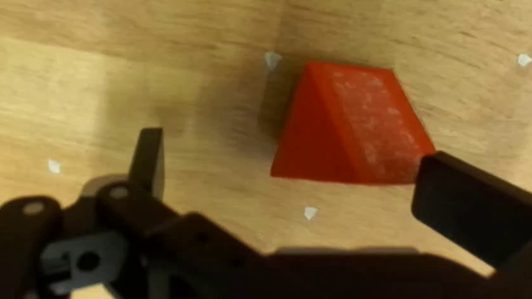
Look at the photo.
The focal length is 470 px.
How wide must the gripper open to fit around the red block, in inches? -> Around 1.8 in
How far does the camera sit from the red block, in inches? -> Around 5.8 in
